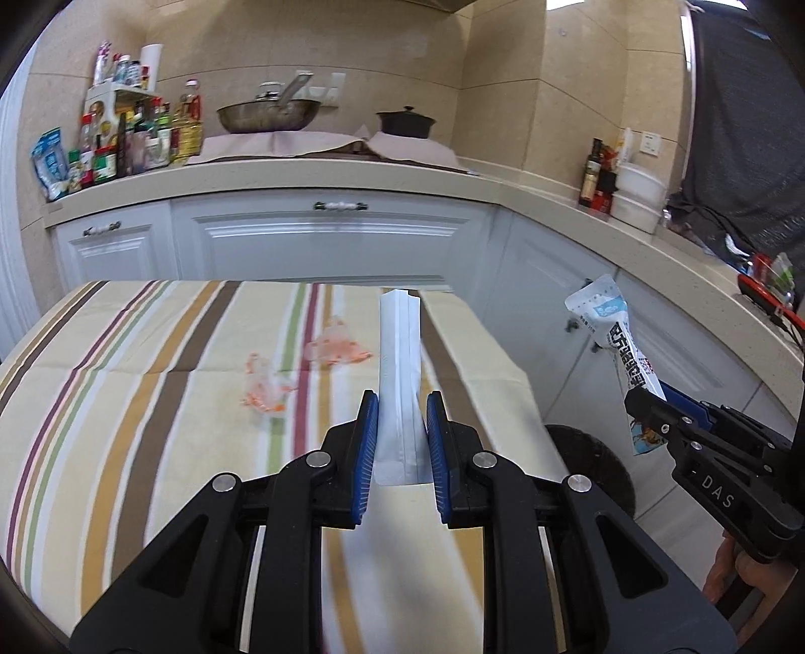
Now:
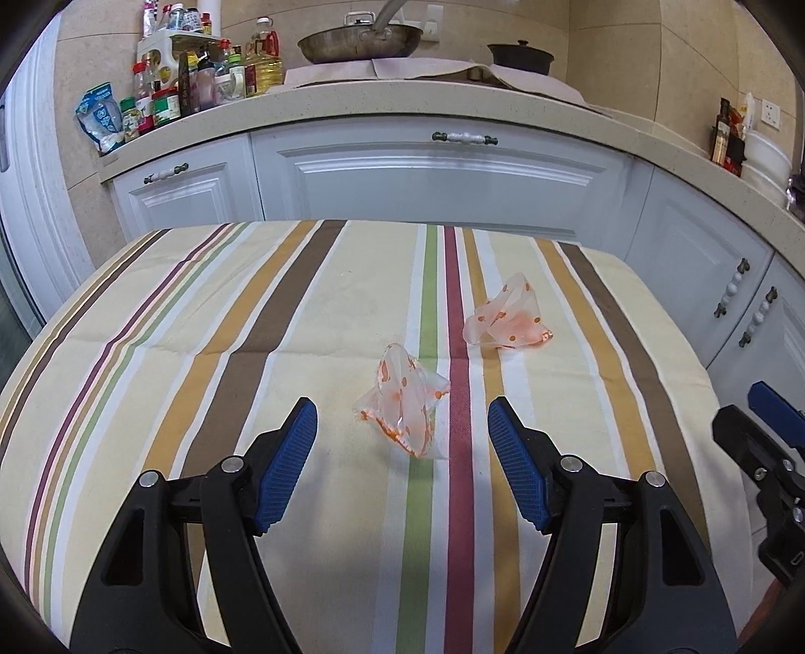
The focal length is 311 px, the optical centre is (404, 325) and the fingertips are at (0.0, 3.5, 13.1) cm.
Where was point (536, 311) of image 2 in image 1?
[359, 339]
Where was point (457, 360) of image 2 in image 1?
[303, 371]
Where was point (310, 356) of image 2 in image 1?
[217, 372]
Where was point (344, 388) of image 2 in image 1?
[238, 390]
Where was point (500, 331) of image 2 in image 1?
[328, 352]
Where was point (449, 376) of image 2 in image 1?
[296, 380]
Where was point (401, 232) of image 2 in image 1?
[280, 290]
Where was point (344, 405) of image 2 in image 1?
[237, 400]
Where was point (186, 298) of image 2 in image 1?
[132, 337]
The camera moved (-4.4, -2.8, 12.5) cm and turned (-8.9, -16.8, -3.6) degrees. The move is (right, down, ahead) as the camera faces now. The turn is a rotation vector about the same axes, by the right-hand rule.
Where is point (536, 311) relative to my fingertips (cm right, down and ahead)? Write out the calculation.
Same point in image 1: (359, 339)
Lens distortion: too large to triangulate
Depth: about 18.7 cm
Right of the camera: about 8.5 cm
Down from the camera: about -0.9 cm
From the fingertips = (right, down, depth) - fingertips = (8.5, -0.9, 18.7) - (0.0, 3.5, 13.1) = (8.5, -4.4, 5.6) cm
Between the fingers? no
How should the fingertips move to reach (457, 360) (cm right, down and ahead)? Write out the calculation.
Same point in image 1: (303, 371)
Lens distortion: too large to triangulate
Depth: about 19.6 cm
Right of the camera = (x - centre x) * depth / focal length = (457 - 404) * 19.6 / 311 = 3.3 cm
Down from the camera = (y - centre y) * depth / focal length = (360 - 325) * 19.6 / 311 = 2.2 cm
From the fingertips = (right, down, depth) - fingertips = (3.3, 2.2, 19.6) - (0.0, 3.5, 13.1) = (3.3, -1.3, 6.5) cm
Between the fingers? no
